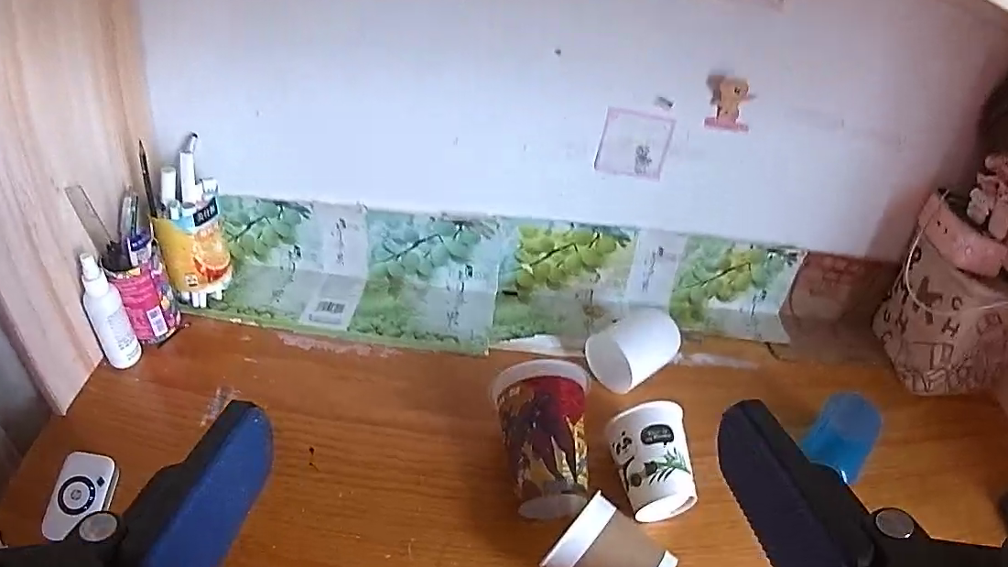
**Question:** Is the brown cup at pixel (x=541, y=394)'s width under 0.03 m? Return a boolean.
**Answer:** false

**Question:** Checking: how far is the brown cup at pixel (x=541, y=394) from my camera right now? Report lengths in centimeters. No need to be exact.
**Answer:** 44 cm

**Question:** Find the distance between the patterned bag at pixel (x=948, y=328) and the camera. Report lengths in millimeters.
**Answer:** 487 mm

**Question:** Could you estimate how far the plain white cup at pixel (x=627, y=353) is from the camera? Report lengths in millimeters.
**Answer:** 517 mm

